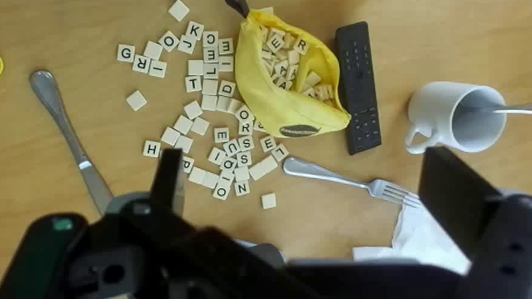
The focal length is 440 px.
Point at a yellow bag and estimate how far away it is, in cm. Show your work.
Location: (294, 115)
Edge pixels: (235, 69), (328, 48)
Span in pixels = sqrt((328 - 235)^2 + (69 - 48)^2) = 95 px
Real span ≈ 12.2 cm
Depth = focal length * real span / span in pixels = 440 * 12.2 / 95 = 56.5 cm
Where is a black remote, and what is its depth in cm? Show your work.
Location: (353, 46)
Edge pixels: (349, 25), (364, 150)
Span in pixels = sqrt((364 - 349)^2 + (150 - 25)^2) = 126 px
Real span ≈ 17.0 cm
Depth = focal length * real span / span in pixels = 440 * 17.0 / 126 = 59.4 cm
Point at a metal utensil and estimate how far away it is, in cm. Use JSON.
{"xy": [42, 79], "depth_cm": 50.4}
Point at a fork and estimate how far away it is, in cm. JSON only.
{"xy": [383, 189], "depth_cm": 63.0}
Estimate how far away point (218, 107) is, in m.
0.561
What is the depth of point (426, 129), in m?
0.574
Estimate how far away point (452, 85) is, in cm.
55.8
